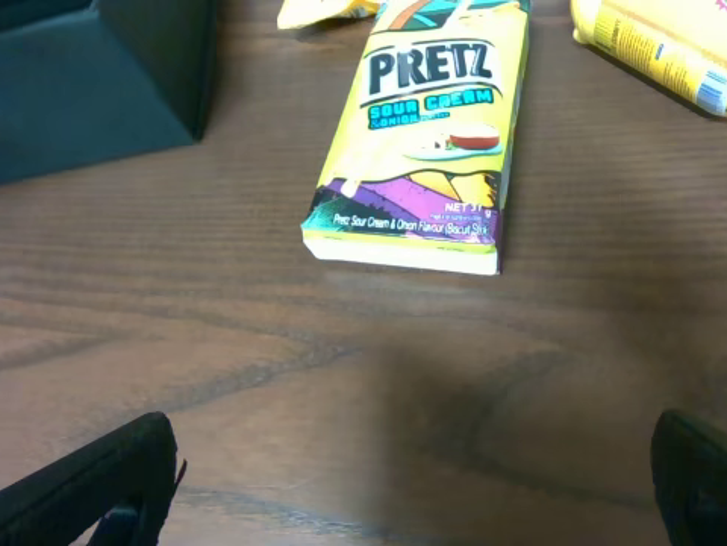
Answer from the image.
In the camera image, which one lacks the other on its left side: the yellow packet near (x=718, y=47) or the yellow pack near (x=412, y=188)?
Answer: The yellow pack.
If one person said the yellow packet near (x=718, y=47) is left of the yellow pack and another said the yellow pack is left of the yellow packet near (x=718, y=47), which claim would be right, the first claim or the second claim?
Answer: The second claim.
